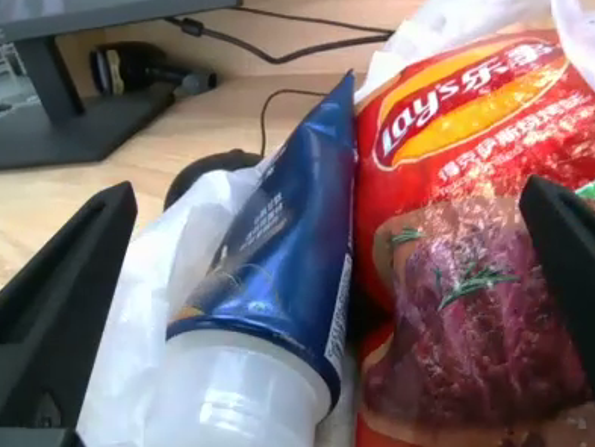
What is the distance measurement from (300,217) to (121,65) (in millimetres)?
558

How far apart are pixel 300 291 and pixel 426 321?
0.03 metres

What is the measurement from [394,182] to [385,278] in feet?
0.12

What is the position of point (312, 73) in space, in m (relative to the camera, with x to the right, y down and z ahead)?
(0.016, -0.163, 0.544)

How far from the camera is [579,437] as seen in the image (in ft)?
0.35

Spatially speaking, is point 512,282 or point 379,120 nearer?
point 512,282

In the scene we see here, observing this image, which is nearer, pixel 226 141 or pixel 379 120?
pixel 379 120

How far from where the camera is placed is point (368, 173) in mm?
193

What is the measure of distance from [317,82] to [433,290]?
16.61 inches

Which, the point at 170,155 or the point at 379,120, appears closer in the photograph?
the point at 379,120

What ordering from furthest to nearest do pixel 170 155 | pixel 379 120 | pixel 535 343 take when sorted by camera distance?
pixel 170 155
pixel 379 120
pixel 535 343

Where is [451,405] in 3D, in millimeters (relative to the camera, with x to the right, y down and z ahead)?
(36, 43, 118)

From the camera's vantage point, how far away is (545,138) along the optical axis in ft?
0.49

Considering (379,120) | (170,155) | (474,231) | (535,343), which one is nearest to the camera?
(535,343)

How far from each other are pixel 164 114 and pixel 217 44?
0.11 m

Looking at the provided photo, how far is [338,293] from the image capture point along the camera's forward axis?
148mm

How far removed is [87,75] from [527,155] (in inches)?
24.80

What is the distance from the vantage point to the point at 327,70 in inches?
20.78

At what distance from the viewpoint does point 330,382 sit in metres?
0.13

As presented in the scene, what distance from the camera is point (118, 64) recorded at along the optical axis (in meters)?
0.63

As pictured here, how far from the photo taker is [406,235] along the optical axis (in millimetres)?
153

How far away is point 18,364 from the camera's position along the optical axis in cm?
7.1

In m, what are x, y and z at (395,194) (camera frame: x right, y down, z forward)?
(0.033, -0.010, 0.171)
